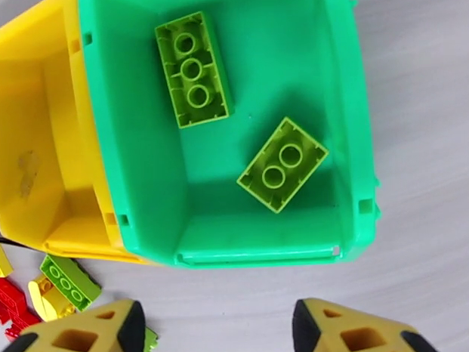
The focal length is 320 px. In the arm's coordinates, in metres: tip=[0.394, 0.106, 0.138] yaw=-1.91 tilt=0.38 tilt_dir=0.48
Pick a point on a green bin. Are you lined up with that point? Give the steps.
Green bin: at (358, 114)
Going straight down, the gripper lands at: (276, 205)
Error right in the image ≈ 0.037 m
Error up in the image ≈ 0.059 m
Image right, in the arm's axes = (cos(yaw), sin(yaw)) = (cos(-1.91), sin(-1.91)) = (-0.333, -0.943)
Image up, in the arm's axes = (-sin(yaw), cos(yaw)) = (0.943, -0.333)
Move = error right × image right + error up × image up = 0.037 × (-0.333, -0.943) + 0.059 × (0.943, -0.333) = (0.043, -0.055) m
New position = tip + move = (0.394, 0.106) + (0.043, -0.055) = (0.437, 0.051) m
Distance to move = √(0.043² + (-0.055)²) = 0.070 m
Lined up (within 0.02 m)? 0.070 ≥ 0.02, so no
